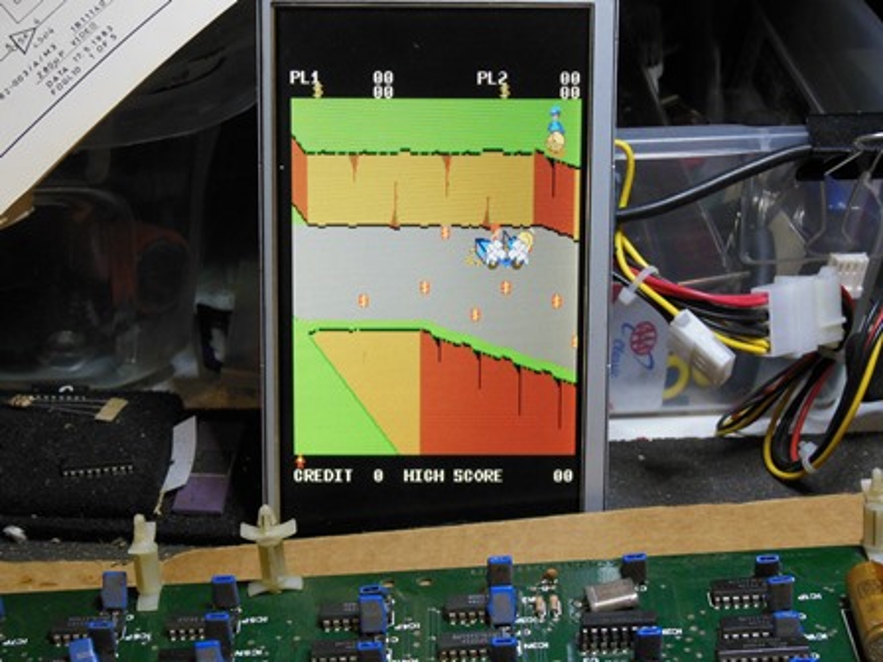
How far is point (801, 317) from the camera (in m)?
0.526
